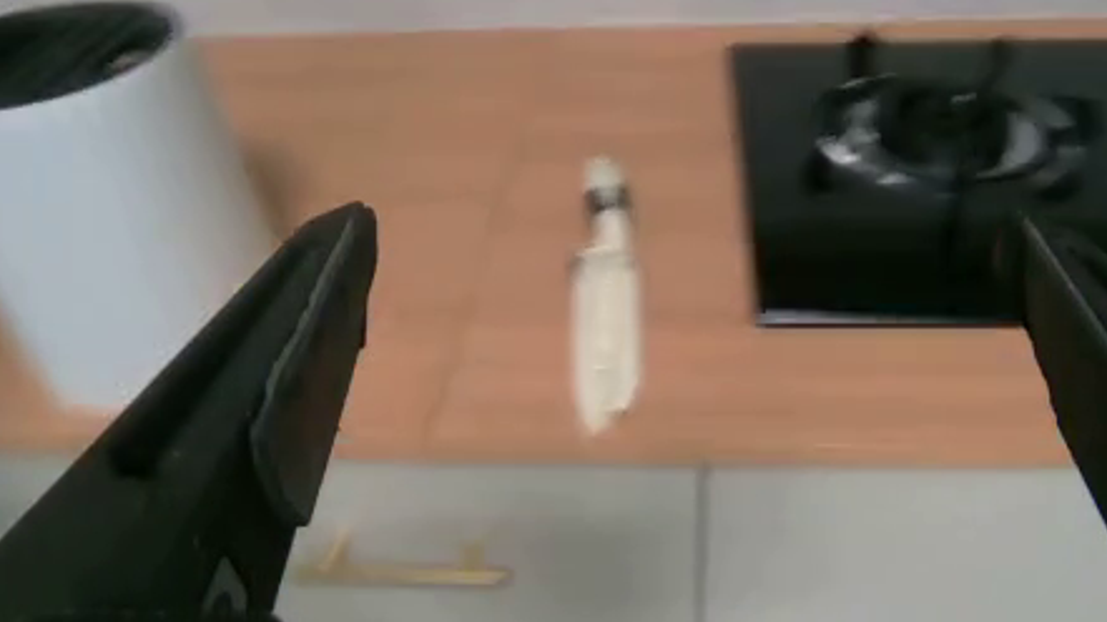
Report the depth value at the holder.
A. 15.9 inches
B. 8.3 inches
A.
What would you say the width of the knife is?
A. 3.8 inches
B. 1.8 inches
C. 7.8 inches
B.
